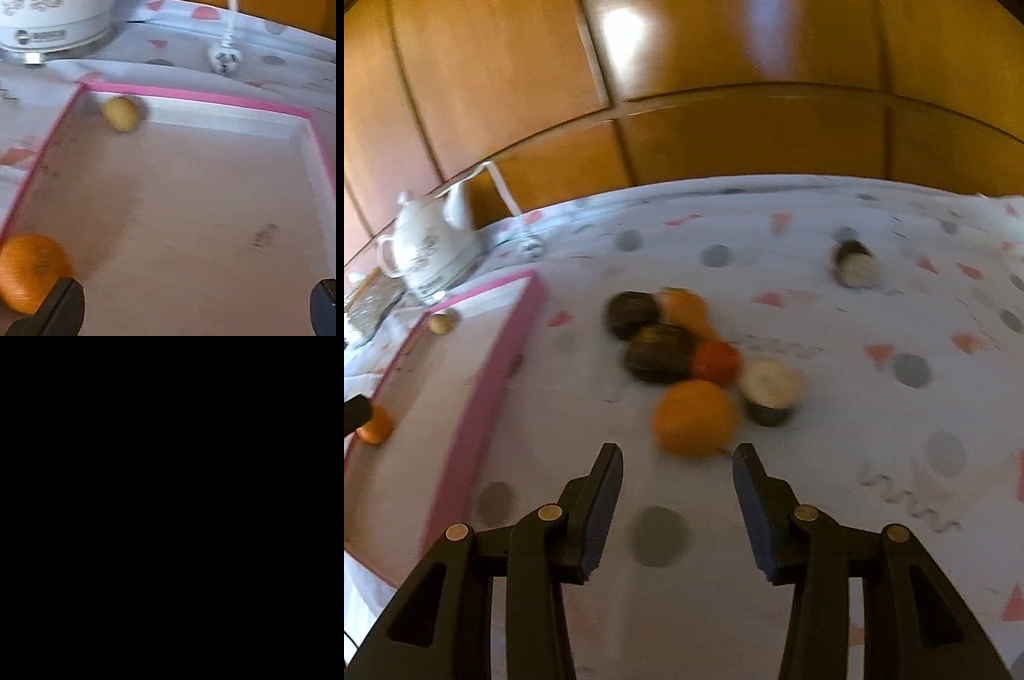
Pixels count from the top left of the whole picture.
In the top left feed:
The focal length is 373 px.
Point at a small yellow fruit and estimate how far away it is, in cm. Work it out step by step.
Pixel: (121, 113)
Edges: (112, 97), (132, 131)
Size in the image = √((132 − 112)² + (131 − 97)²) = 39 px
Physical size ≈ 3.0 cm
Depth = focal length × physical size ÷ size in the image = 373 × 3.0 ÷ 39 = 28.7 cm
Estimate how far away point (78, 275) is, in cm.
18.7
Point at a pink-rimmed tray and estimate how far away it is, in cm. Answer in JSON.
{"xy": [333, 197], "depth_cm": 22.2}
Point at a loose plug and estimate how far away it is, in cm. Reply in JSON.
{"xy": [221, 59], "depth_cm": 37.4}
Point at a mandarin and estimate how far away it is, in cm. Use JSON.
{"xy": [29, 272], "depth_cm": 14.8}
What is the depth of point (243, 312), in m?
0.18
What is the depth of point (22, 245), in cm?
15.4
